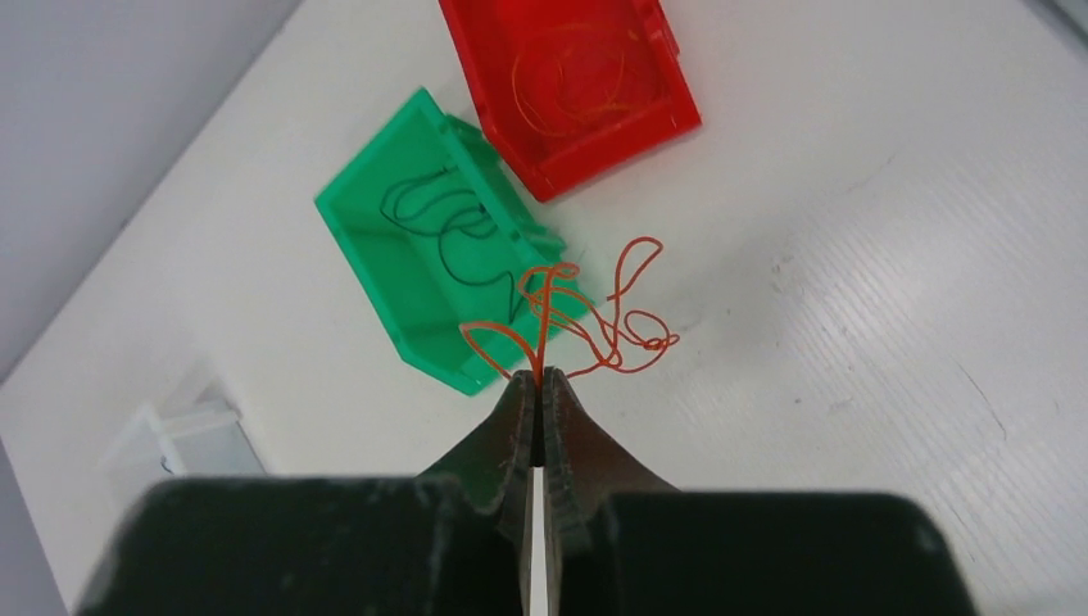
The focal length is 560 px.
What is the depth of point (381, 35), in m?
0.47
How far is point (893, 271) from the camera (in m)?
0.33
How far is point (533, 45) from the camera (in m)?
0.41
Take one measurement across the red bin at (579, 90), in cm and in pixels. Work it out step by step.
Physical size ≈ 12.5 cm
Opposite edges: (476, 106), (674, 41)
Size in pixels = √((674 - 476)² + (106 - 41)²) = 208 px
